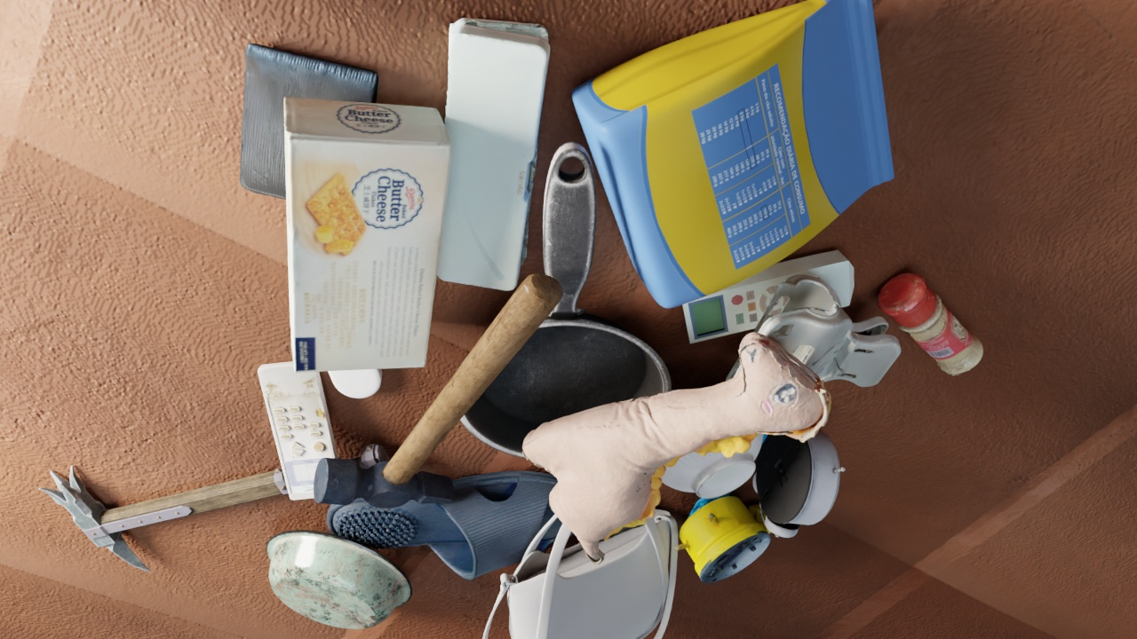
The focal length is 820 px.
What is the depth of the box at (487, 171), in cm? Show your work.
Edge pixels: (501, 20), (475, 286)
Real size parallel to the image plane ≈ 19.5 cm
Size in pixels = √((501 - 475)² + (286 - 20)²) = 267 px
Distance = focal length × real size / size in pixels = 820 × 19.5 / 267 = 59.9 cm
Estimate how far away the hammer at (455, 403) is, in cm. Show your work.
Edge pixels: (317, 502), (560, 284)
Real size parallel to the image plane ≈ 26.5 cm
Size in pixels = √((560 - 317)² + (502 - 284)²) = 326 px
Distance = focal length × real size / size in pixels = 820 × 26.5 / 326 = 66.7 cm
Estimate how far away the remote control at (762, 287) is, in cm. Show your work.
Edge pixels: (684, 316), (854, 274)
Real size parallel to the image plane ≈ 14.8 cm
Size in pixels = √((854 - 684)² + (316 - 274)²) = 175 px
Distance = focal length × real size / size in pixels = 820 × 14.8 / 175 = 69.3 cm
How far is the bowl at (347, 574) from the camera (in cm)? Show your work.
Edge pixels: (266, 547), (411, 595)
Real size parallel to the image plane ≈ 15.6 cm
Size in pixels = √((411 - 266)² + (595 - 547)²) = 153 px
Distance = focal length × real size / size in pixels = 820 × 15.6 / 153 = 83.6 cm
